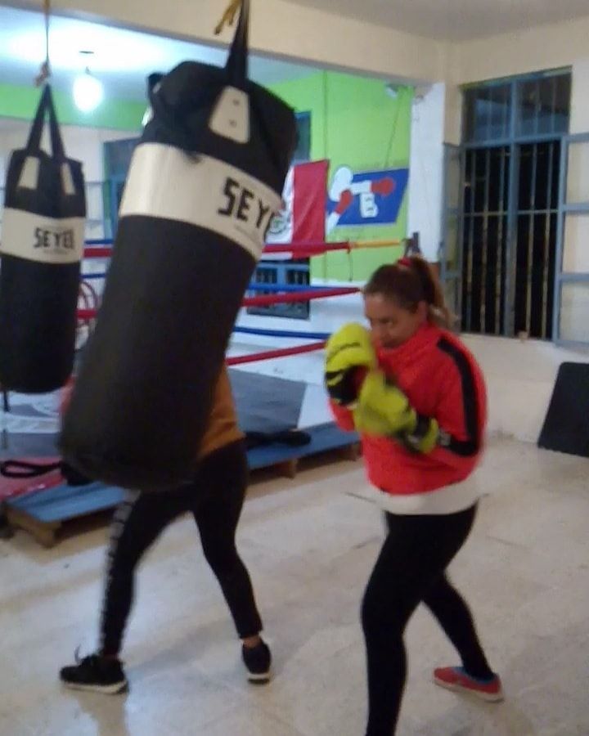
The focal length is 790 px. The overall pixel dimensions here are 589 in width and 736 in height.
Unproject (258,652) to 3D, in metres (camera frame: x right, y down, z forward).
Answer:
(-0.11, 0.82, 2.29)

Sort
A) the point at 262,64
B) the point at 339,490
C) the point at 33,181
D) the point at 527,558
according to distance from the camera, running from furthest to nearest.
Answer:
the point at 262,64 > the point at 339,490 > the point at 527,558 > the point at 33,181

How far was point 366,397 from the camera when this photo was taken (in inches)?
65.7

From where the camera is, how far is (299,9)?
14.8 feet

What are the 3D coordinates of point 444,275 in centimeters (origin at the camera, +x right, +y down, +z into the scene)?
(105, -65, 550)

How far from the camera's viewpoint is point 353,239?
258 inches

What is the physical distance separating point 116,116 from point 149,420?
833cm

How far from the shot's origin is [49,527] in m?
3.25

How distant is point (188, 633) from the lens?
2572 mm

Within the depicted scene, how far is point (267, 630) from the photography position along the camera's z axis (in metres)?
2.60

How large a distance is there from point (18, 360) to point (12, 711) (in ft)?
3.38

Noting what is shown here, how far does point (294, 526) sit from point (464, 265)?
111 inches

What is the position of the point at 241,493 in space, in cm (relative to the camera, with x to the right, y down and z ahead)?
(-14, 34, 214)

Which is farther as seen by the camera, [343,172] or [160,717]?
[343,172]

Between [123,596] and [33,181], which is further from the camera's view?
[33,181]

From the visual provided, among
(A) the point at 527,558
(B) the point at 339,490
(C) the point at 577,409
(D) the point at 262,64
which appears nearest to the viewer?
(A) the point at 527,558

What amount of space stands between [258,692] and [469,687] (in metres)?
0.59

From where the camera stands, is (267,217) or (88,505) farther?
(88,505)

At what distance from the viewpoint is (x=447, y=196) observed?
541 centimetres

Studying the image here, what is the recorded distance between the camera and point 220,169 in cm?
134

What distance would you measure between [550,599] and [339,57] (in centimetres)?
342

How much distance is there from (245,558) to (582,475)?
216 centimetres

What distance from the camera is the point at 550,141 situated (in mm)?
5109
